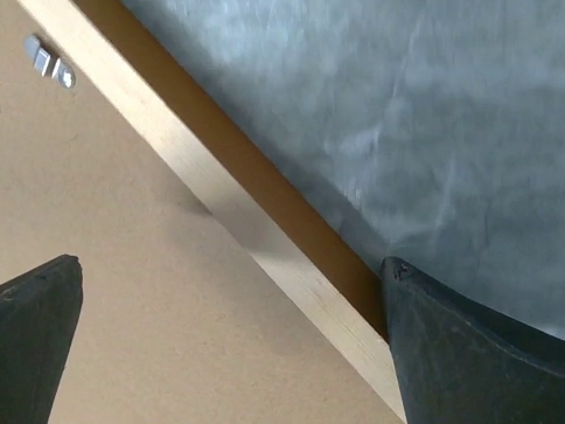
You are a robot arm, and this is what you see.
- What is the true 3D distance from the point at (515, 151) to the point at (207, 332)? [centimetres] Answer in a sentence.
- From the point at (515, 151) to the point at (207, 332) it is 12.2 cm.
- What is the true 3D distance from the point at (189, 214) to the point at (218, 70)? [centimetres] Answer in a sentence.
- From the point at (189, 214) to the point at (218, 70) it is 4.9 cm.
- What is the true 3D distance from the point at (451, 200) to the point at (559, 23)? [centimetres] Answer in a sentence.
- From the point at (451, 200) to the point at (559, 23) it is 4.8 cm.
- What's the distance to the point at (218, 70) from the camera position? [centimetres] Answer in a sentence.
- The point at (218, 70) lies at roughly 15.3 cm from the camera.
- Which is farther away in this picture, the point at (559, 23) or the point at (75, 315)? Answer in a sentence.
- Of the point at (559, 23) and the point at (75, 315), the camera is farther from the point at (75, 315).
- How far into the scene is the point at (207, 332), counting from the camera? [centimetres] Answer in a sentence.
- The z-distance from the camera to the point at (207, 332) is 19.0 cm.
